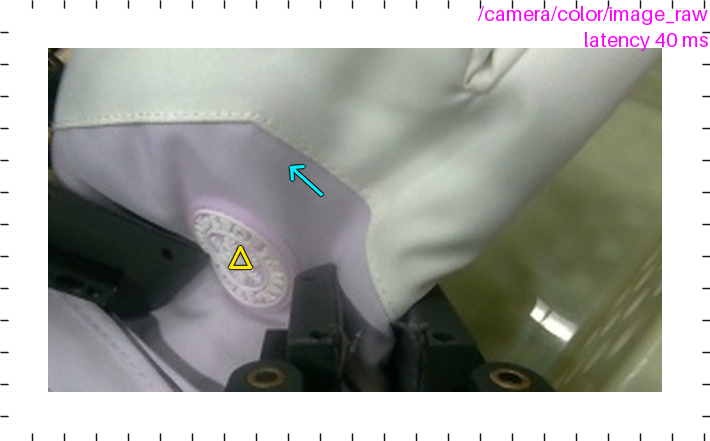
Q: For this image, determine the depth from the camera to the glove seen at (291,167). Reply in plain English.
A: Estimated at 8.0 cm.
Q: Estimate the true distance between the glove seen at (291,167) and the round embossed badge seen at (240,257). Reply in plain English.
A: I get 2.2 cm.
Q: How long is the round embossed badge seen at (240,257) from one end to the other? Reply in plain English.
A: 2.2 cm or so.
